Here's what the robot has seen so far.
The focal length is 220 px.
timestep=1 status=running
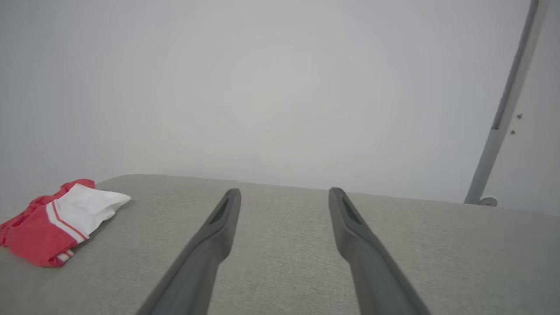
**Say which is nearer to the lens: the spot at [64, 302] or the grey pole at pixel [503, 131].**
The spot at [64, 302]

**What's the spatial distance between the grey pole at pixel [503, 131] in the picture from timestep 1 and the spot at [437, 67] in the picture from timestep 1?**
246 mm

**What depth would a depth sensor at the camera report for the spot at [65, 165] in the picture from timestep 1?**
872 mm

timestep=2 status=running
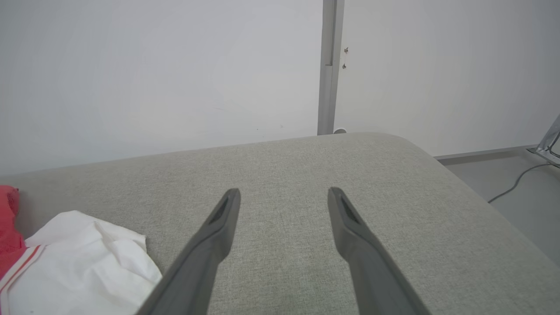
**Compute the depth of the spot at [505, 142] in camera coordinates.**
789 mm

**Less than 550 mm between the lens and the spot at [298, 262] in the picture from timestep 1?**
Yes

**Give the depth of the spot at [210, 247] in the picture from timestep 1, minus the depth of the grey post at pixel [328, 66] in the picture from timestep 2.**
-478 mm

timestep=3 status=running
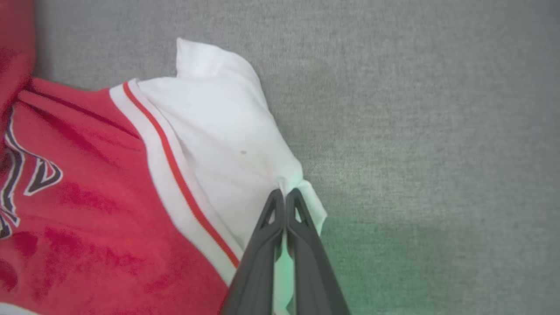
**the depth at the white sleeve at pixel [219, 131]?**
115 mm

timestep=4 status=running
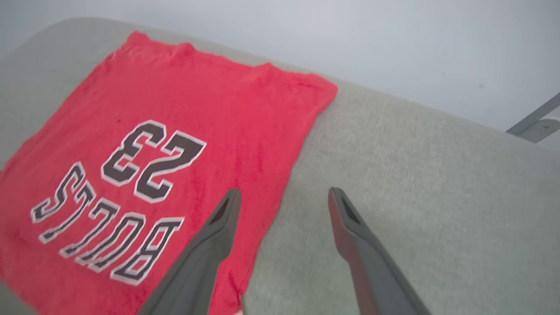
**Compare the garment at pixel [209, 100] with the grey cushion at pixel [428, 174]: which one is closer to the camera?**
The grey cushion

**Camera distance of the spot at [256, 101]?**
277 mm

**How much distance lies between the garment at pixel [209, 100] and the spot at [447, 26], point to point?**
352 mm

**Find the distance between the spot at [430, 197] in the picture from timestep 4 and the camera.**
216 mm

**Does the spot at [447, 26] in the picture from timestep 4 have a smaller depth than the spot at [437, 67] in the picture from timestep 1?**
Yes

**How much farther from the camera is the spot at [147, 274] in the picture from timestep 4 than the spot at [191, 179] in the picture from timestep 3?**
65 mm

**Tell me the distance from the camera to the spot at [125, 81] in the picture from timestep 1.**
629 mm

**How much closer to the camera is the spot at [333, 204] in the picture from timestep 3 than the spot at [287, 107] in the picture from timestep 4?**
158 mm

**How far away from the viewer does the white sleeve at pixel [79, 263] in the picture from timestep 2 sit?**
202 mm

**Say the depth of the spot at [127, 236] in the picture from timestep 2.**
227 mm

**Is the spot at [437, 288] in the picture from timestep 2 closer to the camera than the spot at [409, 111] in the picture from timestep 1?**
Yes

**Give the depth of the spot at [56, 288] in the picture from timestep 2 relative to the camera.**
183 mm

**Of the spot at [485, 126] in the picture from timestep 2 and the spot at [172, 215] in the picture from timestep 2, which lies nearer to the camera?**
The spot at [172, 215] in the picture from timestep 2

